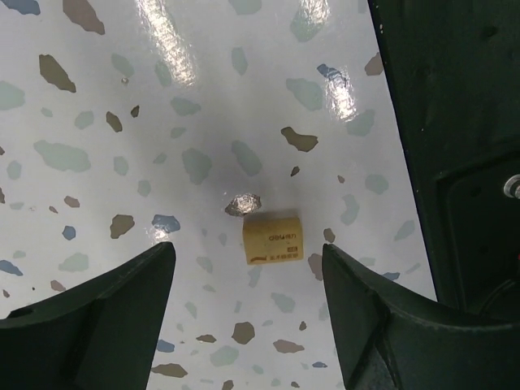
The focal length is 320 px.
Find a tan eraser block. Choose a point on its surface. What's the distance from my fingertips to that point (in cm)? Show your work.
Where the fingertips would meet: pixel (247, 250), depth: about 14.8 cm
Tan eraser block: pixel (271, 240), depth: about 17.1 cm
Ahead = object depth - fingertip depth = 17.1 - 14.8 = 2.3 cm
Right of the fingertips: about 1.2 cm
Down from the fingertips: about -0.2 cm
Straight-line distance = sqrt(ahead^2 + right^2 + down^2) = sqrt(2.3^2 + 1.2^2 + (-0.2)^2) = 2.6 cm
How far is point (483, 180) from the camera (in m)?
0.165
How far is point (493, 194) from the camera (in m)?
0.168
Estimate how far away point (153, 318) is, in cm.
11.9
